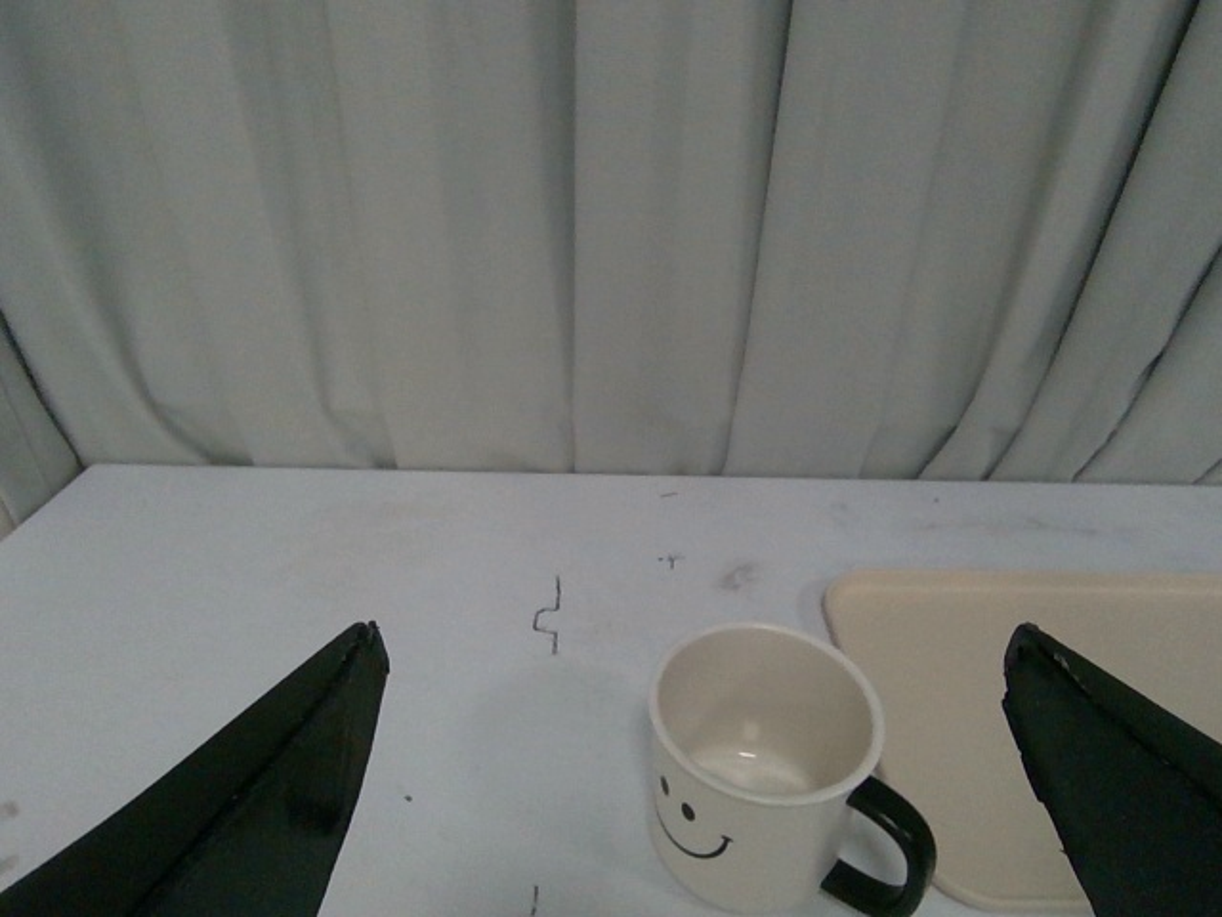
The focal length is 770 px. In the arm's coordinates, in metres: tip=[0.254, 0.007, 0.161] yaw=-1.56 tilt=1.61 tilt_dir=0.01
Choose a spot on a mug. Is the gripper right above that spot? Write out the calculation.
Mug: at (762, 767)
Where the gripper would land: below the picture
Error right in the picture ≈ 0.077 m
Error up in the picture ≈ 0.190 m
Picture right, in the arm's axes = (cos(yaw), sin(yaw)) = (cos(-1.56), sin(-1.56)) = (0.011, -1.000)
Picture up, in the arm's axes = (-sin(yaw), cos(yaw)) = (1.000, 0.011)
Move = error right × picture right + error up × picture up = 0.077 × (0.011, -1.000) + 0.190 × (1.000, 0.011) = (0.191, -0.075) m
Target = tip + move = (0.254, 0.007) + (0.191, -0.075) = (0.445, -0.068) m
Length of the move = √(0.191² + (-0.075)²) = 0.205 m
Lined up (within 0.02 m)? 0.205 ≥ 0.02, so no
